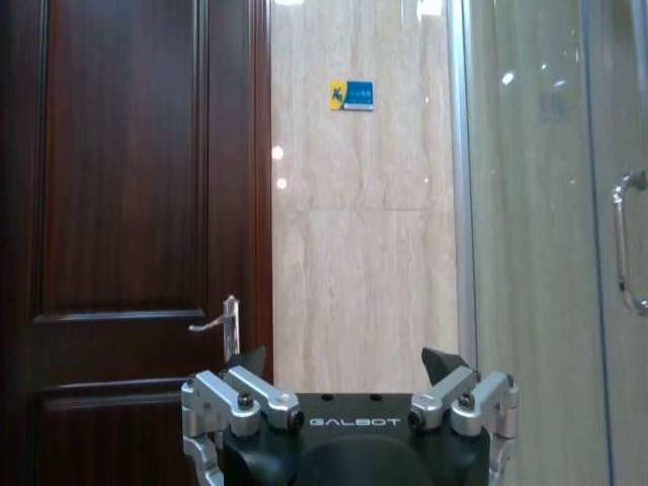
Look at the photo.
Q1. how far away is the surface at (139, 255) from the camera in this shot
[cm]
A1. Its depth is about 91.1 centimetres.

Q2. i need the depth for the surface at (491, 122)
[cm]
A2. 86.3 centimetres or so.

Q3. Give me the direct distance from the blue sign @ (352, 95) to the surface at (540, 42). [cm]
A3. About 44.0 centimetres.

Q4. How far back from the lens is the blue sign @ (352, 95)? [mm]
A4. The depth is 920 millimetres.

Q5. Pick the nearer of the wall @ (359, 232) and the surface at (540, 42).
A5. The surface at (540, 42) is closest.

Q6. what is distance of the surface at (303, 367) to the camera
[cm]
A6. 85.9 centimetres from the camera.

